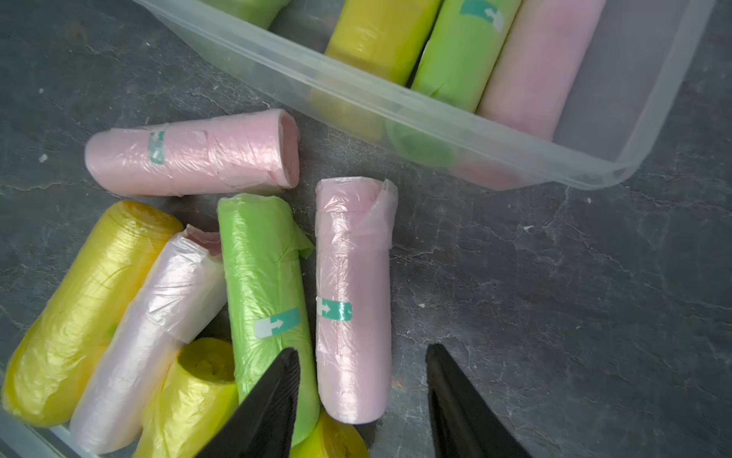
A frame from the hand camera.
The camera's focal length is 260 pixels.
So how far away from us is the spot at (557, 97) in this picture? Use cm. 15.4
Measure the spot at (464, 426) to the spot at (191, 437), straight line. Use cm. 17.0
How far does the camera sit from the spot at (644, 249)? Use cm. 18.5
